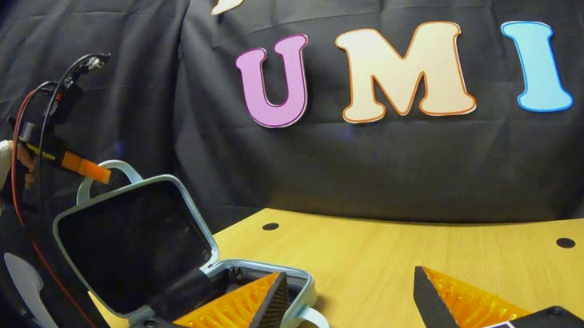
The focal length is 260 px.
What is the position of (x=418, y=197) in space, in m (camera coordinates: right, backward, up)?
(0.340, -0.632, -0.105)

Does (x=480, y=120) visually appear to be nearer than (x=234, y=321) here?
No

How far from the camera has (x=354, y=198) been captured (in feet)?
2.386

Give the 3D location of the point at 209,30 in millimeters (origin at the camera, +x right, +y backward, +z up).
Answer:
(-380, -906, 620)

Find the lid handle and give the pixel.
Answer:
(111, 171)

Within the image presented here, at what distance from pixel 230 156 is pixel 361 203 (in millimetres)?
505

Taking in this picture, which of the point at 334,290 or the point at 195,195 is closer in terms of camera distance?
the point at 334,290

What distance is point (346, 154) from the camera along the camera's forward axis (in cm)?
70.8

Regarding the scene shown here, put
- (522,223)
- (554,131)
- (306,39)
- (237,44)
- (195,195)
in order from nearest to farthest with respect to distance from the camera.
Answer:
(554,131), (522,223), (306,39), (237,44), (195,195)

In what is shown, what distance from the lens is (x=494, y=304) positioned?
2.89 inches

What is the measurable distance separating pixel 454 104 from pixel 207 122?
85.0 cm

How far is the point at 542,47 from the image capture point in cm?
37.0

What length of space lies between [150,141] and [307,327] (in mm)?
941

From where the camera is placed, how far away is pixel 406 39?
57.1cm

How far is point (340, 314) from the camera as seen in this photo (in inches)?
14.54

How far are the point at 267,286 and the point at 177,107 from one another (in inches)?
42.20

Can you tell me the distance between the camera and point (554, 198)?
16.44 inches

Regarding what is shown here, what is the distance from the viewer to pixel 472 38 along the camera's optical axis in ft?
1.580
